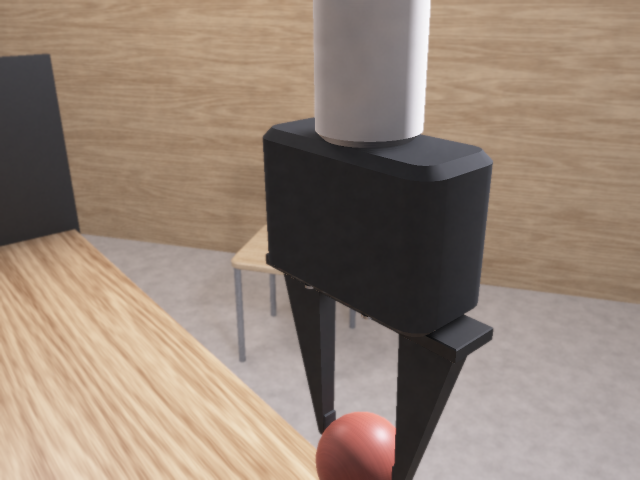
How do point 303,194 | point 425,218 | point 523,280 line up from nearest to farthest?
1. point 425,218
2. point 303,194
3. point 523,280

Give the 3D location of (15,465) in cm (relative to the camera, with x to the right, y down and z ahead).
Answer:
(-38.3, 28.4, 74.5)

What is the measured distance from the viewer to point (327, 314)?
0.909ft

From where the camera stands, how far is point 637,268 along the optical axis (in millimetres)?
2842

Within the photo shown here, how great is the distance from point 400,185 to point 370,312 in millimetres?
53

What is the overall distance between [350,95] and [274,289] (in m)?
2.55

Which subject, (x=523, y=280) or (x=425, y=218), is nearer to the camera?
(x=425, y=218)

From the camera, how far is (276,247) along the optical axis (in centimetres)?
25.6

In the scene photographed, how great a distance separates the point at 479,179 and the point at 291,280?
0.373 ft

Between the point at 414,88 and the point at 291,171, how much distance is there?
2.28 inches

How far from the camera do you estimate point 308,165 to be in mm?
224

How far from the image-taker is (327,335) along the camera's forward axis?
0.28 m

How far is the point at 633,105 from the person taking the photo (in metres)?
2.58

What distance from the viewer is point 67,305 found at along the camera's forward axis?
3.654ft

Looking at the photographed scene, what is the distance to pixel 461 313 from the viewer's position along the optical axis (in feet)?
0.72

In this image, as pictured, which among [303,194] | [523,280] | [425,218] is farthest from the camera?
[523,280]

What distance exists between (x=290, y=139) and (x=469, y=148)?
6.8 centimetres

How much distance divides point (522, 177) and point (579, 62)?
55.9 cm

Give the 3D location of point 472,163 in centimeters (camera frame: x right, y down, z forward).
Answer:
(5.1, -2.6, 19.9)

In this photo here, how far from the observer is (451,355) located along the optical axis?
0.21 m

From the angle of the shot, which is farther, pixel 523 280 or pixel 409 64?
pixel 523 280

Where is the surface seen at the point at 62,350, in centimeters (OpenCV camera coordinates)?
(-42.5, 18.2, 97.8)
